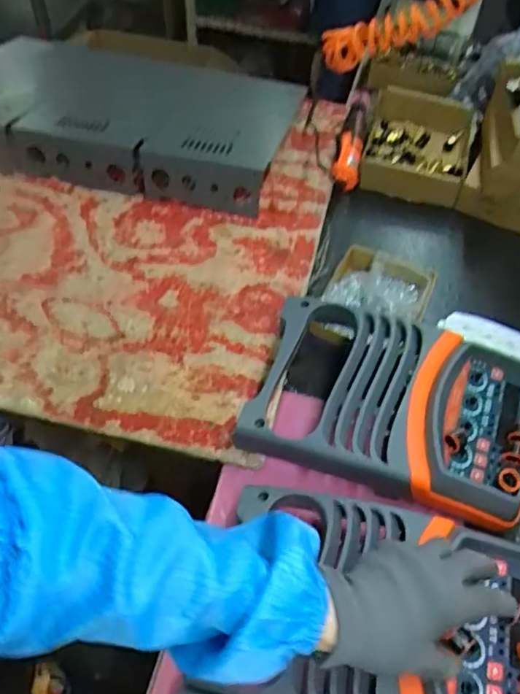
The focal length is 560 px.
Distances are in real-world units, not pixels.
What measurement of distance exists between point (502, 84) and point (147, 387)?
80.9cm

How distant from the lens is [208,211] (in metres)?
0.945

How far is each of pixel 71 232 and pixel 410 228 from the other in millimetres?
561

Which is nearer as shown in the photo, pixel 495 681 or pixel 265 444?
pixel 495 681

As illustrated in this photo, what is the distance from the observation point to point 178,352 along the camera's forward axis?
2.458ft

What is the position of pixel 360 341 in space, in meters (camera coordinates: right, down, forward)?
(0.118, -0.006, 0.649)

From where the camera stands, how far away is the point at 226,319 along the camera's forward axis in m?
0.791

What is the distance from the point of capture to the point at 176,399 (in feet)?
2.301

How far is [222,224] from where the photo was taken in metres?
0.929

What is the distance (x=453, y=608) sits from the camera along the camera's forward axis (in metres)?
0.384

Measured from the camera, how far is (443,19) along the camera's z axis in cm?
121.9

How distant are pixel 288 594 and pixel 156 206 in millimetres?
742

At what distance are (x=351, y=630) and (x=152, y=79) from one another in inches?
47.78

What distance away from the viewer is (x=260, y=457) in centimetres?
64.5

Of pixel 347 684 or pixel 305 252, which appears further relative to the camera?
pixel 305 252

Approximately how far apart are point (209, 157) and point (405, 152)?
0.380m

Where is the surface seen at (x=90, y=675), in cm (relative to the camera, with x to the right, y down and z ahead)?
(-17.1, 33.0, 54.3)

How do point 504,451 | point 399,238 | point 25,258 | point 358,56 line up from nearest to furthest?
point 504,451, point 25,258, point 399,238, point 358,56

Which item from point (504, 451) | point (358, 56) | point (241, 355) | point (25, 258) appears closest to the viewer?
point (504, 451)

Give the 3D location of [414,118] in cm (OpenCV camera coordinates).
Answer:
(30.2, -44.1, 111.7)

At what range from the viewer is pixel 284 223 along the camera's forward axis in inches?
36.91

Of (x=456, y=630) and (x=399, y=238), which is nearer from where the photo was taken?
(x=456, y=630)

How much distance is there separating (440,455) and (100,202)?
683 mm
